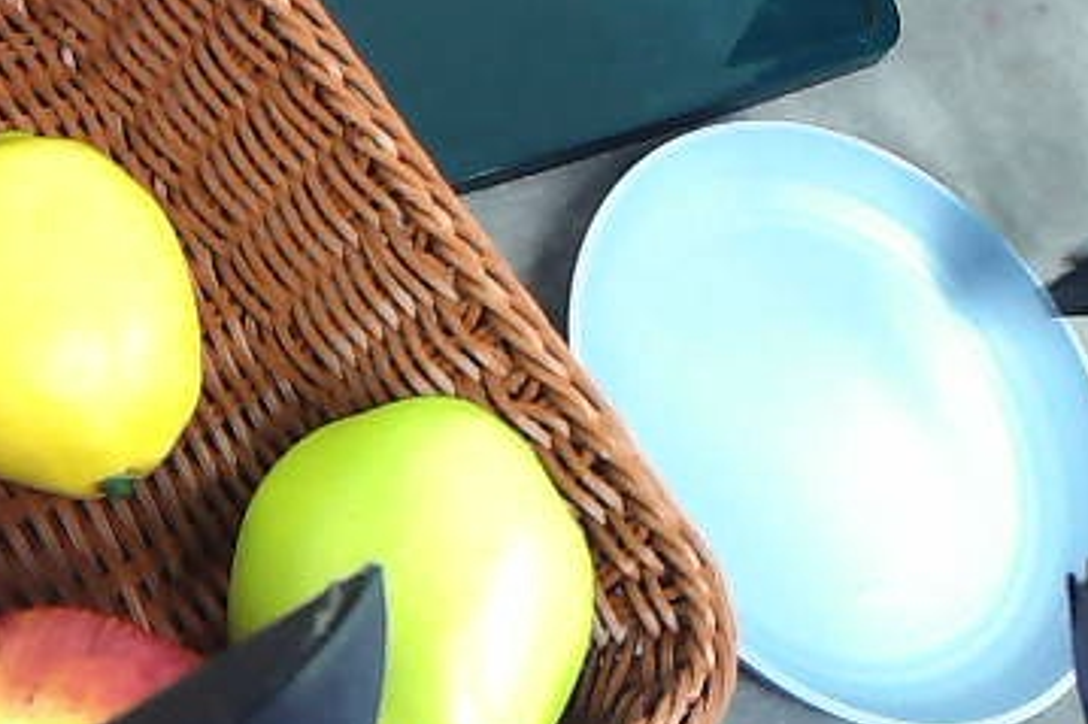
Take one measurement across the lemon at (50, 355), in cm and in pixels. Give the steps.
True size ~ 7.1 cm
Opposite edges: (50, 137), (50, 492)
Size in pixels = 492 - 137 = 355 px
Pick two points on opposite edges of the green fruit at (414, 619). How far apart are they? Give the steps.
True size ~ 7.1 cm
Opposite edges: (238, 547), (574, 686)
Size in pixels = sqrt((574 - 238)**2 + (686 - 547)**2) = 364 px
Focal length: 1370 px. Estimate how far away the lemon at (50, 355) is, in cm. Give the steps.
Distance from the camera = focal length * true size / size in pixels = 1370 * 7.1 / 355 = 27.4 cm
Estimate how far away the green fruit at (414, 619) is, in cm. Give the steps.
Distance from the camera = focal length * true size / size in pixels = 1370 * 7.1 / 364 = 26.7 cm
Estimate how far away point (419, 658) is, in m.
0.249
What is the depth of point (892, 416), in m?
0.447
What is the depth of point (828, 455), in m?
0.425
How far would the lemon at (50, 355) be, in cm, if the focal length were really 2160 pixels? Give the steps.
Distance from the camera = focal length * true size / size in pixels = 2160 * 7.1 / 355 = 43.2 cm
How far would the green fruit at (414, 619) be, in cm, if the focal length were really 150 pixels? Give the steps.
Distance from the camera = focal length * true size / size in pixels = 150 * 7.1 / 364 = 2.9 cm
